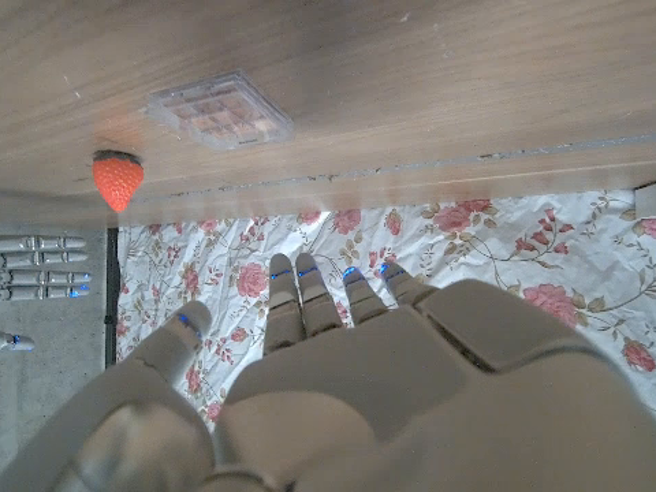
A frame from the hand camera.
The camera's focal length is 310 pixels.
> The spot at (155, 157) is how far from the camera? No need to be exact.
30 centimeters.
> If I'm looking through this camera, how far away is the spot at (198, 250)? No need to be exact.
80 centimeters.
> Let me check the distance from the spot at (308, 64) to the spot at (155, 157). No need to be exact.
21 centimeters.
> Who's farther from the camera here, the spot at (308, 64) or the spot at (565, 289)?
The spot at (565, 289).
